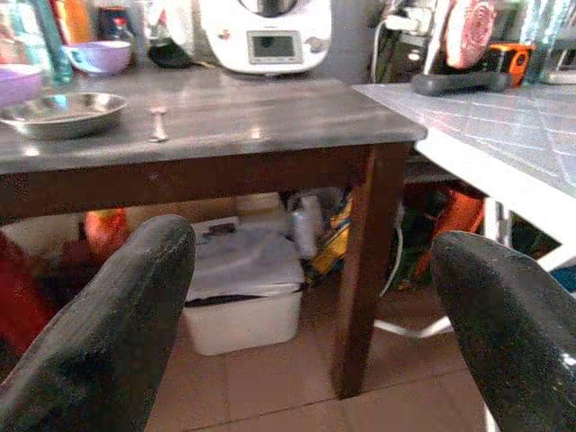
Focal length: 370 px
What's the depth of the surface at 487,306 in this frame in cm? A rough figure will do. 8 centimeters.
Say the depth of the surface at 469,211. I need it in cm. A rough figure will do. 101 centimeters.
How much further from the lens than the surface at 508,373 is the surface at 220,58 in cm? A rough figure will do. 71 centimeters.
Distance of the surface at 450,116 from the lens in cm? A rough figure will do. 57 centimeters.
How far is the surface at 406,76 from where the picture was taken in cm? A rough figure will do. 89 centimeters.
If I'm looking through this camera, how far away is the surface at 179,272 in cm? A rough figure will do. 9 centimeters.
